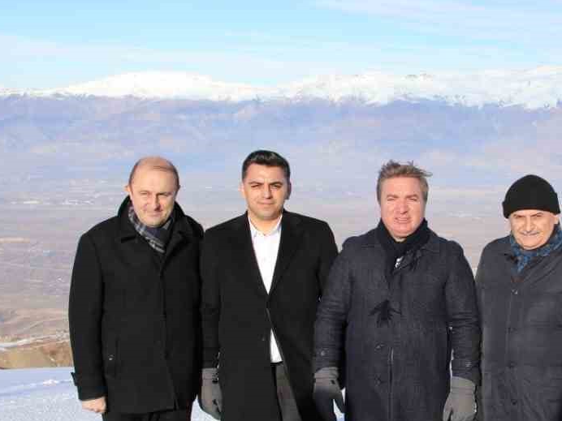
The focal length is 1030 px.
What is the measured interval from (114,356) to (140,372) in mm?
132

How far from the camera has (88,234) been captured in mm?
4270

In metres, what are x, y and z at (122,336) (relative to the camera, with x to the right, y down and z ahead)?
(-0.65, 0.52, 4.32)

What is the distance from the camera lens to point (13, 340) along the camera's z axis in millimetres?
36469

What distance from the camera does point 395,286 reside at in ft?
13.4

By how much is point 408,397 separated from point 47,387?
770cm

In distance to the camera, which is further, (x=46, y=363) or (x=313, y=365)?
(x=46, y=363)

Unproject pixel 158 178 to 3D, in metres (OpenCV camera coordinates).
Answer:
(-0.49, -0.13, 4.25)

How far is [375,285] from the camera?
4098 mm

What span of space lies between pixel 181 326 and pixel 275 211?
62cm

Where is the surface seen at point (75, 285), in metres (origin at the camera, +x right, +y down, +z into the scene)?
(-0.84, 0.31, 4.33)

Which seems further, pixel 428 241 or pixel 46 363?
pixel 46 363

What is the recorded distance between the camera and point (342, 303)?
13.6ft

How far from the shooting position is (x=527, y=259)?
12.8ft

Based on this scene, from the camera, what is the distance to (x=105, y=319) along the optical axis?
434 centimetres

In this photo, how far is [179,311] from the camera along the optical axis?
4.35 metres

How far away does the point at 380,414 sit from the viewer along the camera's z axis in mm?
4107

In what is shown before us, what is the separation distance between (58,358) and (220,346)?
22.4 meters

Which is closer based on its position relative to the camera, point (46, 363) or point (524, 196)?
point (524, 196)

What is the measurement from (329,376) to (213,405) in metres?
0.54

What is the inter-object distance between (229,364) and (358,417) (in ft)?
1.92
